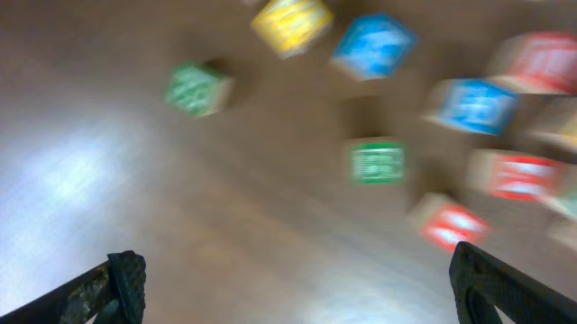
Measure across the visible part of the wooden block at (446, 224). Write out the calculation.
Real span ≈ 3.3 cm
Edges: (435, 243), (460, 205)
Span in the image = √((460 − 435)² + (243 − 205)²) = 45 px
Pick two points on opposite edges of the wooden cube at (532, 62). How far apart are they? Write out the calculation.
Real span ≈ 4.0 cm
Edges: (532, 32), (532, 93)
Span in the image = 93 − 32 = 61 px
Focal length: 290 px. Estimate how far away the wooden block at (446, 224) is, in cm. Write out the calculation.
Distance = focal length × real span / span in the image = 290 × 3.3 / 45 = 21.3 cm
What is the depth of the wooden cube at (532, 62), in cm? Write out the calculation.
Distance = focal length × real span / span in the image = 290 × 4.0 / 61 = 19.0 cm
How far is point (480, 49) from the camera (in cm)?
21.4
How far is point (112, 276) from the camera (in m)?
0.075
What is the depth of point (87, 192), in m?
0.272
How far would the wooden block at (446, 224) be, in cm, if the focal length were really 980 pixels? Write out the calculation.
Distance = focal length × real span / span in the image = 980 × 3.3 / 45 = 71.9 cm
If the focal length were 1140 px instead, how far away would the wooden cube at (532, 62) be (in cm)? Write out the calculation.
Distance = focal length × real span / span in the image = 1140 × 4.0 / 61 = 74.8 cm
